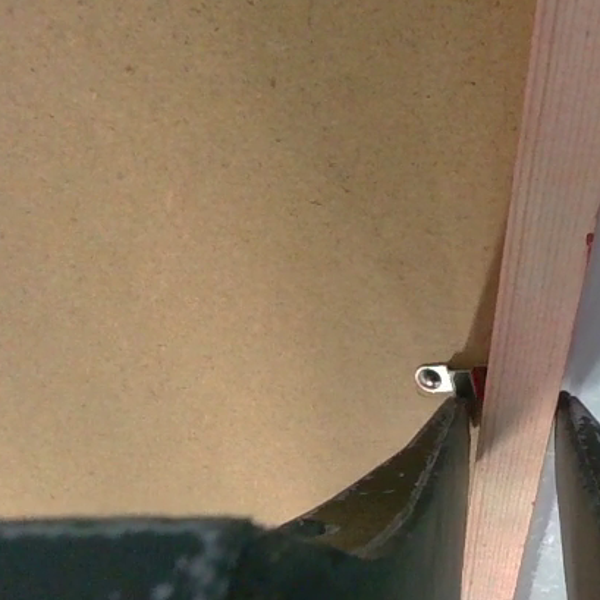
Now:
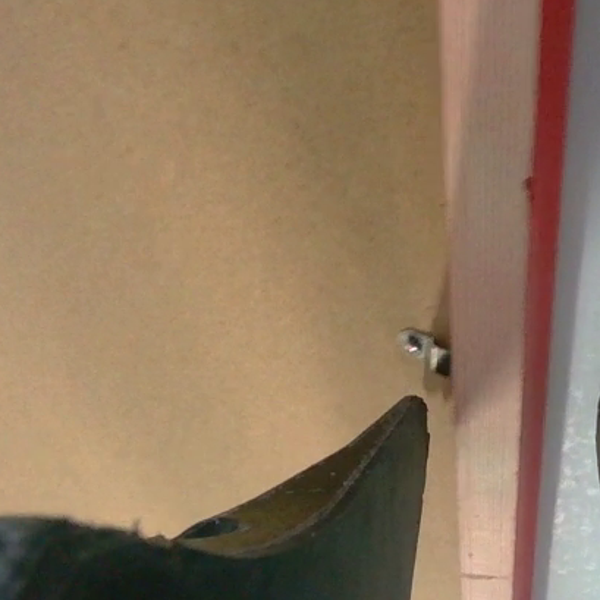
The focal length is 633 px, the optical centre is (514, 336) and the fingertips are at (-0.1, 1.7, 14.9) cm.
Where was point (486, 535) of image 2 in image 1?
[490, 563]
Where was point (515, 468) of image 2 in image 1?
[533, 497]
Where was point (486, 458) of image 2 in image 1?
[503, 489]
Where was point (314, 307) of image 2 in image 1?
[322, 342]
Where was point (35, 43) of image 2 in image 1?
[14, 54]
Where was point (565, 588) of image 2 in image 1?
out of view
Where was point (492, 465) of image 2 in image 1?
[508, 495]
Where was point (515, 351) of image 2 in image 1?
[549, 393]
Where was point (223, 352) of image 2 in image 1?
[203, 387]
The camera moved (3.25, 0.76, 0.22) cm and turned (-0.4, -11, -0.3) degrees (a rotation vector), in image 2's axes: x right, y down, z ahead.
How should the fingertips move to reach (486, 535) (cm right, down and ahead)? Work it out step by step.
In image 1: (490, 563)
Lens distortion: small
Corrected for the turn = (490, 563) rotated by (0.4, 11, 0.3) degrees = (611, 561)
Parallax in x = 611 - 486 = 125 px
Pixels from centre = 611 - 514 = 97 px
Depth = (focal length × move right - pixels from centre × move ahead) / parallax = (633 × 3.25 - 97 × 0.22) / 125 = (2057.25 - 21.34) / 125 = 2035.91 / 125 = 16.3 cm
Right of the camera = (x - centre x) × depth / focal length = (486 - 514) × 16.3 / 633 = -0.7 cm
Down from the camera = (y - centre y) × depth / focal length = (535 - 336) × 16.3 / 633 = 5.1 cm
Offset = (right, down, depth) - fingertips = (-0.7, 5.1, 16.3) - (-0.1, 1.7, 14.9) = (-0.6, 3.4, 1.4) cm
Between the fingers? no
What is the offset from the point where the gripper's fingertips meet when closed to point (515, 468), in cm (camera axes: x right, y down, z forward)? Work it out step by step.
In image 1: (533, 497)
Lens distortion: small
Corrected for the turn = (533, 497) rotated by (0.4, 11, 0.3) degrees = (656, 497)
Parallax in x = 656 - 515 = 141 px
Pixels from centre = 656 - 514 = 142 px
Depth = (focal length × move right - pixels from centre × move ahead) / parallax = (633 × 3.25 - 142 × 0.22) / 141 = (2057.25 - 31.24) / 141 = 2026.01 / 141 = 14.4 cm
Right of the camera = (x - centre x) × depth / focal length = (515 - 514) × 14.4 / 633 = 0.0 cm
Down from the camera = (y - centre y) × depth / focal length = (468 - 336) × 14.4 / 633 = 3.0 cm
Offset = (right, down, depth) - fingertips = (0.0, 3.0, 14.4) - (-0.1, 1.7, 14.9) = (0.1, 1.3, -0.5) cm
Between the fingers? yes
